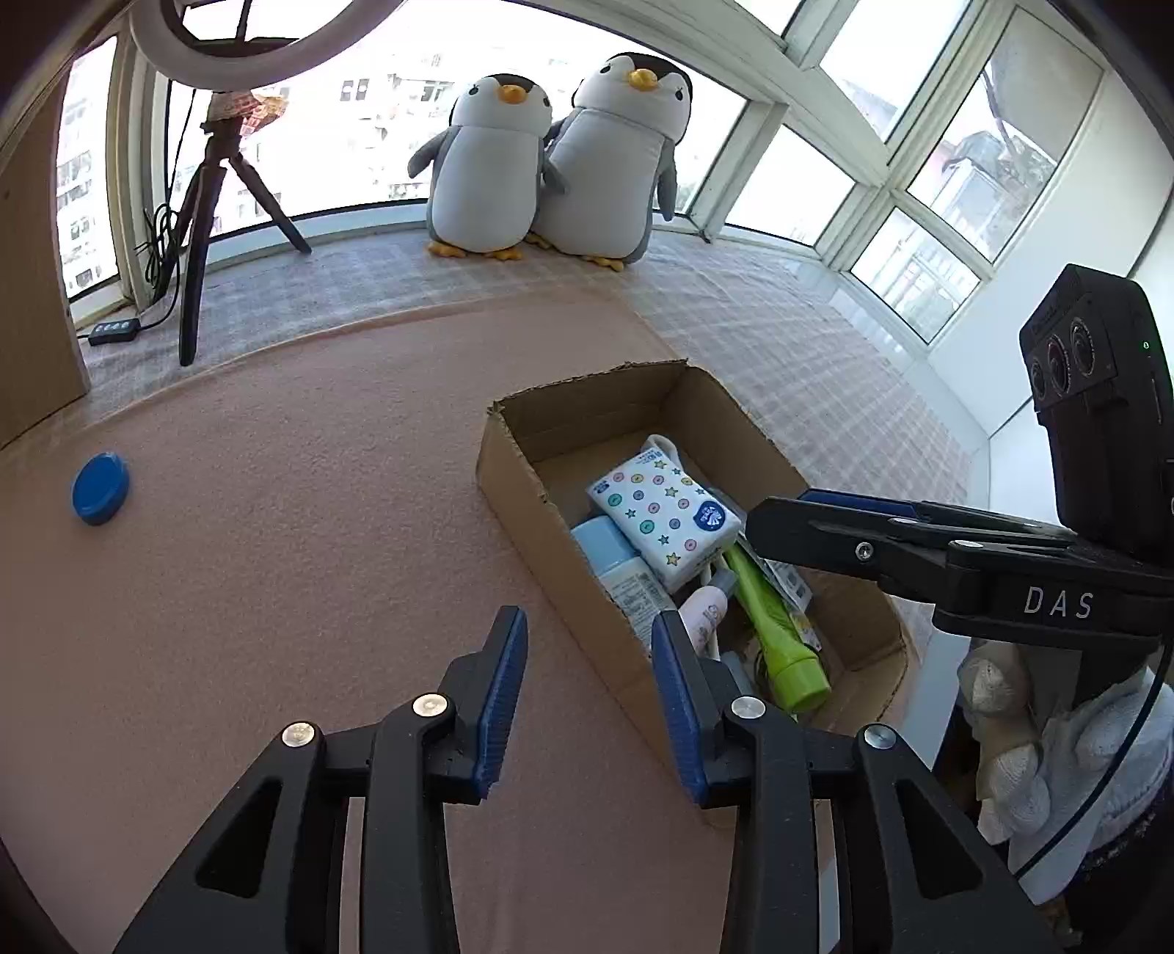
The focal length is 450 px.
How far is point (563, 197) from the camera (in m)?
0.433
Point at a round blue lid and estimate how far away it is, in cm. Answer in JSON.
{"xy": [605, 544], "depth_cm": 23.3}
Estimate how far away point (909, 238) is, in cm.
98.6
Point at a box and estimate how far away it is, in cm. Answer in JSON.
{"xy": [548, 439], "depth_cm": 27.9}
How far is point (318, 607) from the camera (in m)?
0.196
